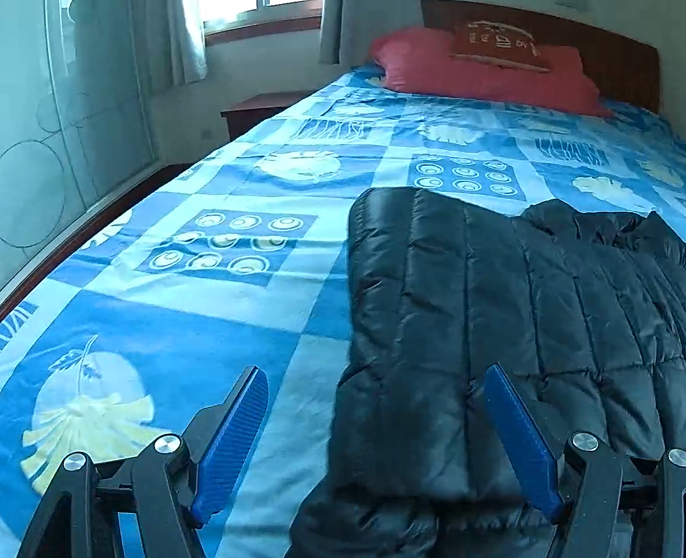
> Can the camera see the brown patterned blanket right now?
no
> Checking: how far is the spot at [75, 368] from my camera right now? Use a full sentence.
From where the picture was taken, the spot at [75, 368] is about 0.22 metres away.
